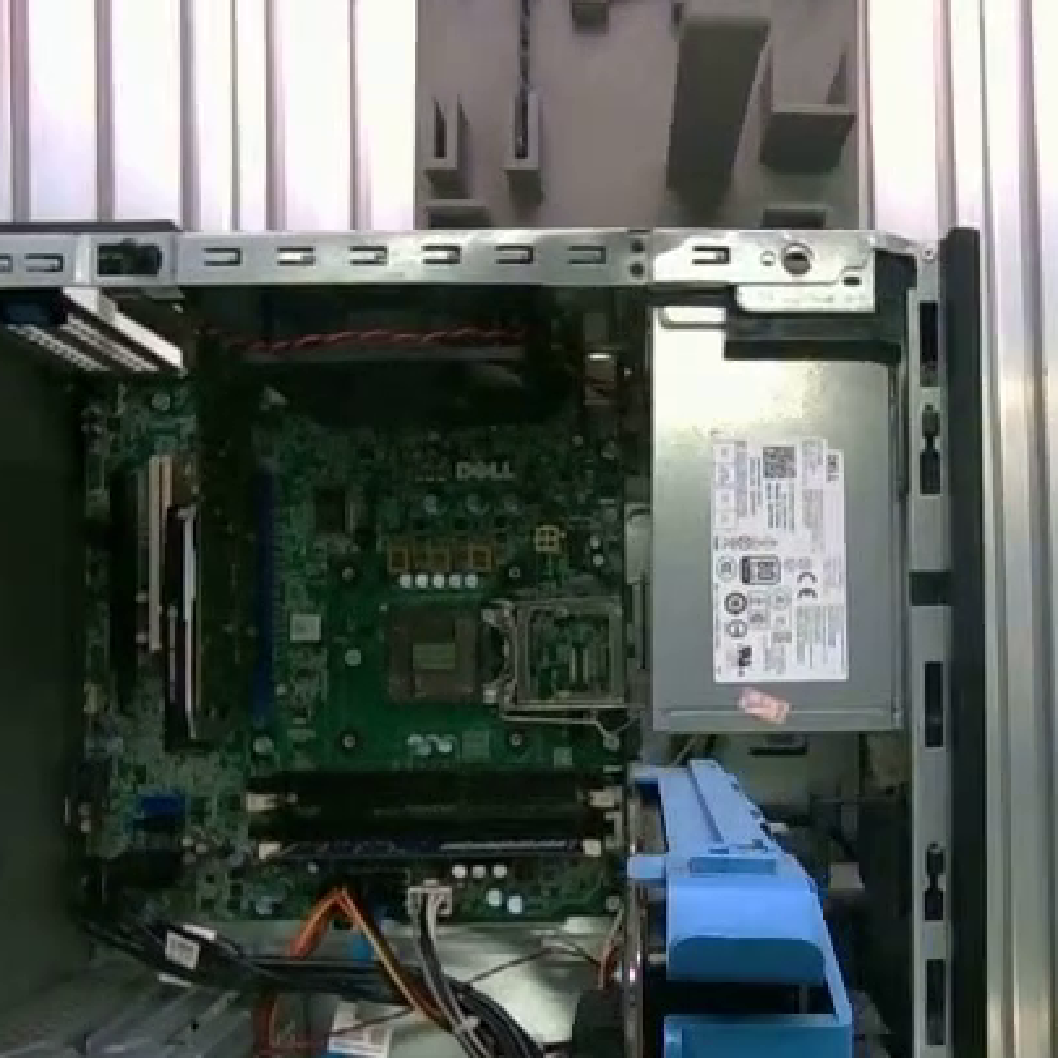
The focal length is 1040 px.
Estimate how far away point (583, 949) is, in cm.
47.5
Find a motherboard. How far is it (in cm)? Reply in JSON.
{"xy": [356, 615], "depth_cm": 47.1}
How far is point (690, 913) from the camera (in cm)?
12.3
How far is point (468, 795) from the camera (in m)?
0.463
